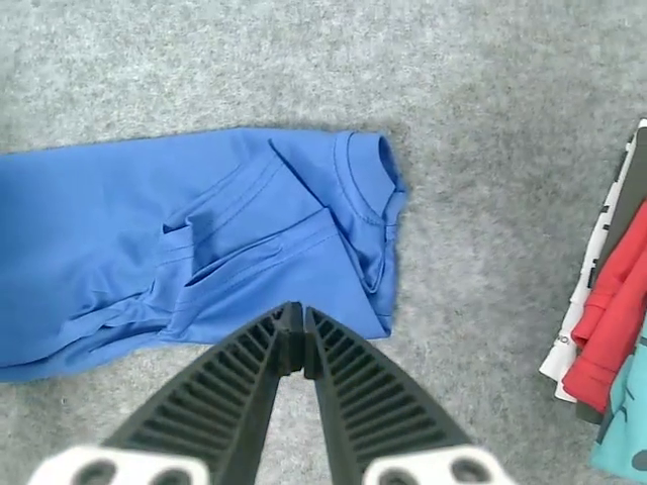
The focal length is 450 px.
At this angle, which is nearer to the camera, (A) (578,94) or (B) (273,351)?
(B) (273,351)

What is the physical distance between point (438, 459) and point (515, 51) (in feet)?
0.898

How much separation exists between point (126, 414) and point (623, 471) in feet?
0.908

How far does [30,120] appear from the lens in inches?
11.90

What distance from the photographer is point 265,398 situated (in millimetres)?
105

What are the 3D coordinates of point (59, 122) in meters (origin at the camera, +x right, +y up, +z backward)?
(-0.180, 0.079, -0.301)

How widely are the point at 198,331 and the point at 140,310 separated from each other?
4.0 centimetres

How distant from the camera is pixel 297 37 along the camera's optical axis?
0.957 ft

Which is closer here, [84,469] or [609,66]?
[84,469]

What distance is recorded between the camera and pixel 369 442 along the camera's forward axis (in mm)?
83

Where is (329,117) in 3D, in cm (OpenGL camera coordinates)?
(-0.3, 7.9, -28.8)

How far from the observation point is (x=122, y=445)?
0.077 meters

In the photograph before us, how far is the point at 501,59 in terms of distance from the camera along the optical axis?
281 mm

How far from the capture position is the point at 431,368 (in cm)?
27.7

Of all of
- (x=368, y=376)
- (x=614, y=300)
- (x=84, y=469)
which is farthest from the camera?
(x=614, y=300)

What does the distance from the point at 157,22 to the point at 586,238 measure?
0.992 feet

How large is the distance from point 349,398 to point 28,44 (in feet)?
1.112

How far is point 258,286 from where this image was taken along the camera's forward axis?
0.923 feet

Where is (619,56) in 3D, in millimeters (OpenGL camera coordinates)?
(173, 113, -277)

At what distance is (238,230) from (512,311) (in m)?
0.175

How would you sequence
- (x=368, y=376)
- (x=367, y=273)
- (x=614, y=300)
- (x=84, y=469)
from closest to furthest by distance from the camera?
(x=84, y=469) < (x=368, y=376) < (x=614, y=300) < (x=367, y=273)

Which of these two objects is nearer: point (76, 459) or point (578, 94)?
point (76, 459)

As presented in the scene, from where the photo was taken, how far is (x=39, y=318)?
0.941ft
